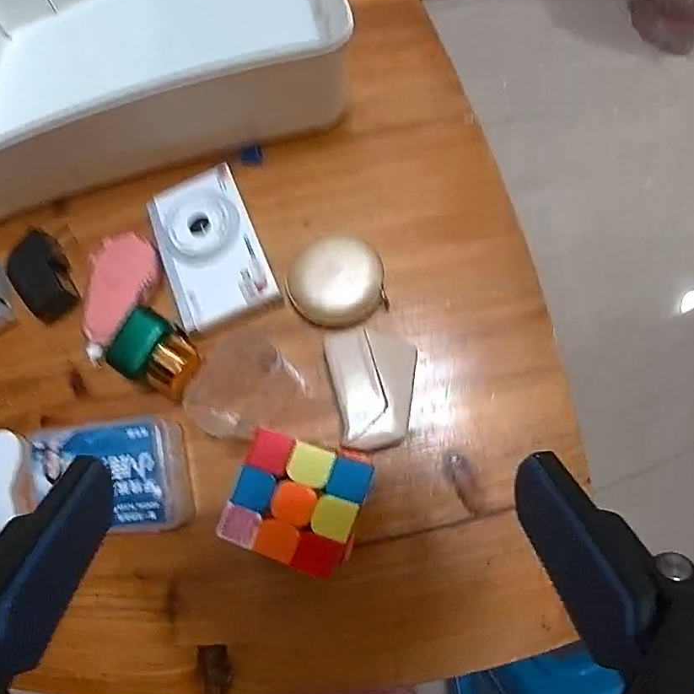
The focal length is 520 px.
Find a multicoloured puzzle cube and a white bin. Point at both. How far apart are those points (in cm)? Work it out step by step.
Multicoloured puzzle cube: pixel (297, 499), depth ≈ 20.5 cm
White bin: pixel (180, 24), depth ≈ 35.6 cm
Offset in the image plane ≈ 32.1 cm
Depth offset = 35.6 − 20.5 = 15.1 cm
Total distance = √(offset in the image plane² + depth offset²) = √(32.1² + 15.1²) = 35.5 cm
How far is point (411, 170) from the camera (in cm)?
29.9
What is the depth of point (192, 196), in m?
0.285
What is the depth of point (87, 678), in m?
0.238
